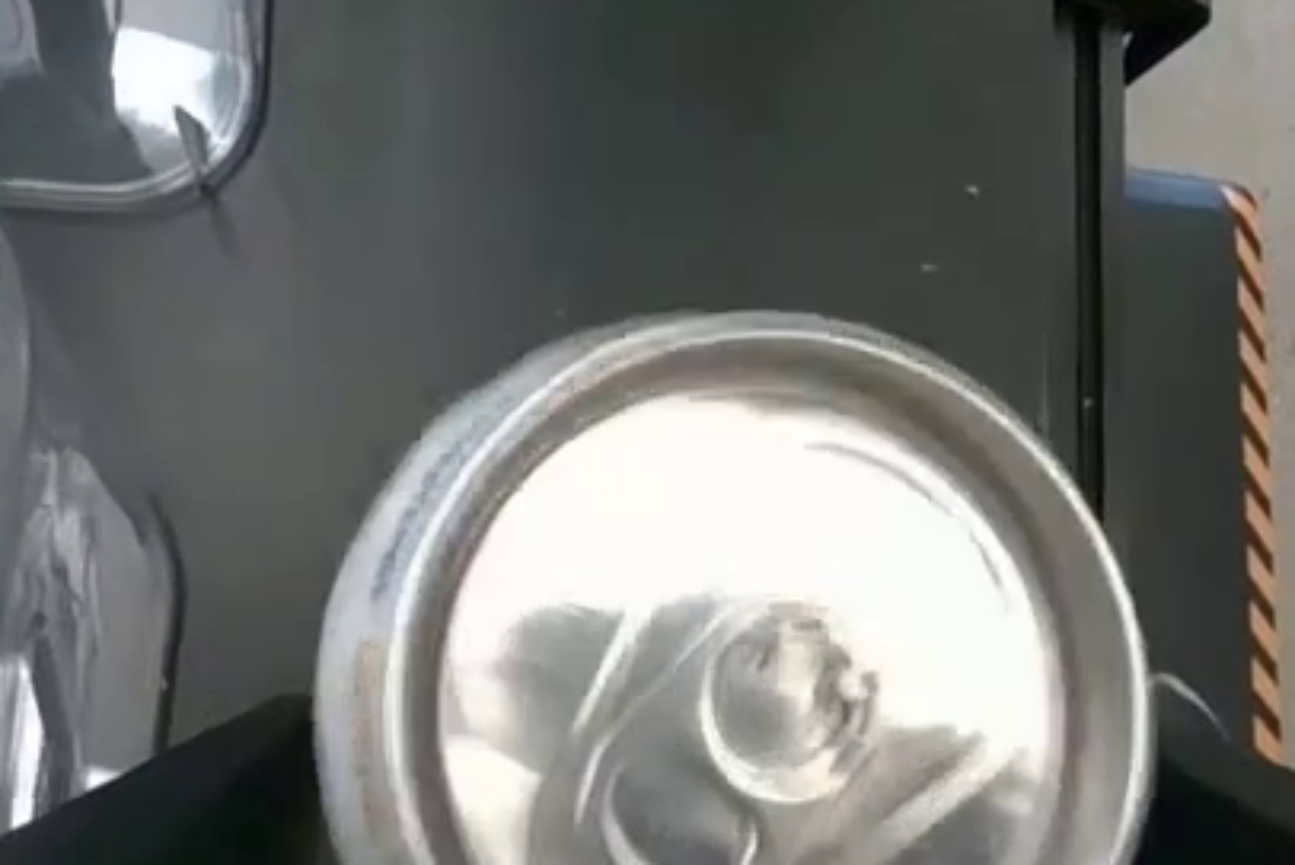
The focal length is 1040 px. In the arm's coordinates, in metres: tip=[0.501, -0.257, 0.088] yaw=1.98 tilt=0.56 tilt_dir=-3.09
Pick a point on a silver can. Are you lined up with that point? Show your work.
Silver can: pixel (735, 671)
Going straight down, the gripper lands at: (677, 745)
Error right in the image ≈ -0.005 m, ignoring height (the point only appears right of the landing spot because of the viewpoint)
Error up in the image ≈ 0.006 m
Image right, in the arm's axes = (cos(yaw), sin(yaw)) = (cos(1.98), sin(1.98)) = (-0.398, 0.917)
Image up, in the arm's axes = (-sin(yaw), cos(yaw)) = (-0.917, -0.398)
Move = error right × image right + error up × image up = -0.005 × (-0.398, 0.917) + 0.006 × (-0.917, -0.398) = (-0.004, -0.007) m
Target = tip + move = (0.501, -0.257) + (-0.004, -0.007) = (0.497, -0.264) m
Length of the move = √((-0.004)² + (-0.007)²) = 0.008 m
Lined up (within 0.02 m)? 0.008 < 0.02, so yes
